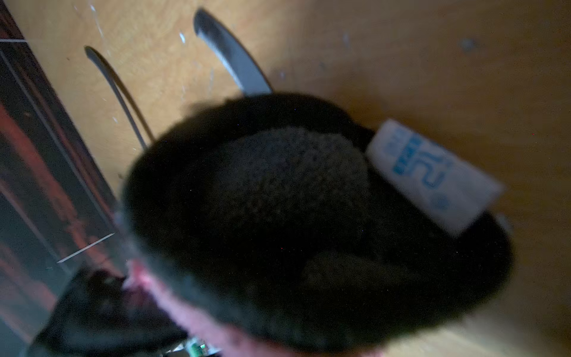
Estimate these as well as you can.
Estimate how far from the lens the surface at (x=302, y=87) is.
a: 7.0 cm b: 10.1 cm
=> a
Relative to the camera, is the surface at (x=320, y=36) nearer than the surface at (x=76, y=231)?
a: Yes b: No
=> a
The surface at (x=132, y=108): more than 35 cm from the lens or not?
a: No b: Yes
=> a
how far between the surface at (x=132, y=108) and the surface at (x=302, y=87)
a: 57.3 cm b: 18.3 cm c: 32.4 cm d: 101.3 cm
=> b
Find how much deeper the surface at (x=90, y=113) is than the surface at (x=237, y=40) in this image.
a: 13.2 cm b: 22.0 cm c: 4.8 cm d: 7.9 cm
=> b
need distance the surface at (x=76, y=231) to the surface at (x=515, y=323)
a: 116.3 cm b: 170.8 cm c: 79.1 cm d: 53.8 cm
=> c
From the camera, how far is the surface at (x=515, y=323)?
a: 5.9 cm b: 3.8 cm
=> a
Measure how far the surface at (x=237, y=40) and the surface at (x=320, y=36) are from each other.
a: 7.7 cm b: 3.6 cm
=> b
